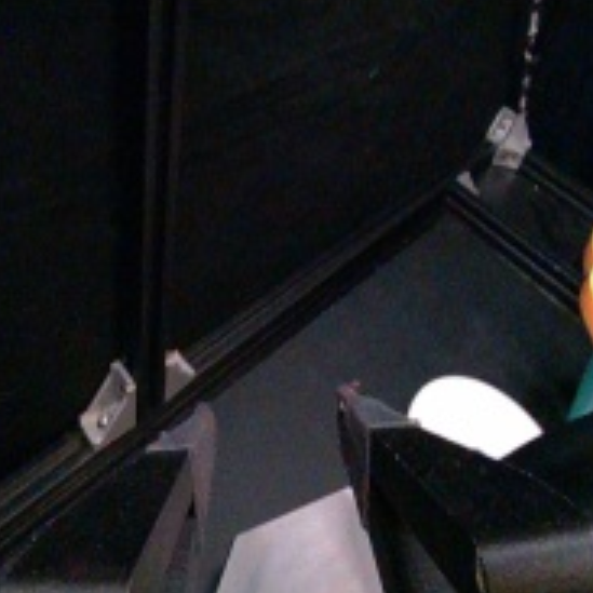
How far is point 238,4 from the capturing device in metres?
0.252

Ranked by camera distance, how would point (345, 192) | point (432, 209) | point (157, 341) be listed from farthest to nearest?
point (432, 209) → point (345, 192) → point (157, 341)

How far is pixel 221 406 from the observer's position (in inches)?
13.31

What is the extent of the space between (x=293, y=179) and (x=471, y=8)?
223mm

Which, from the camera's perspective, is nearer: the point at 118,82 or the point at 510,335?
the point at 118,82

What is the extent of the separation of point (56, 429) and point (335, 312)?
22.8 cm

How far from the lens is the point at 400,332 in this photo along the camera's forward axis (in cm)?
42.8

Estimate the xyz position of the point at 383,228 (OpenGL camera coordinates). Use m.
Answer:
(0.080, 0.047, -0.479)

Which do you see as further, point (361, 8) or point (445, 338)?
point (445, 338)

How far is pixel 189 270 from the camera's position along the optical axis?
304 mm

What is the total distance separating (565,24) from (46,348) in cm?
61.8

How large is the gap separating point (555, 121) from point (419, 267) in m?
0.308

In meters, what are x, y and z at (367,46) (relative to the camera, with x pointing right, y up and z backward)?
(0.048, 0.127, -0.357)

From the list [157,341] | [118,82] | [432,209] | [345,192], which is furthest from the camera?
[432,209]

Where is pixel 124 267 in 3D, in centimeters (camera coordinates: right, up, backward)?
(-8.9, 1.1, -26.1)

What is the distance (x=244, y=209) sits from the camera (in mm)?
322

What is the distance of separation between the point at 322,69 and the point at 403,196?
210mm

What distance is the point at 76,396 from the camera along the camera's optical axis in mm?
272

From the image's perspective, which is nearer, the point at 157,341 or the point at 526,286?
the point at 157,341

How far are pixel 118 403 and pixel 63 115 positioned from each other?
132 mm

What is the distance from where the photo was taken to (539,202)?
645mm

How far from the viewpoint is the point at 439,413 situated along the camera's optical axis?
35.9cm

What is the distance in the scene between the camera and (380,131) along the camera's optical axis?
0.418 meters
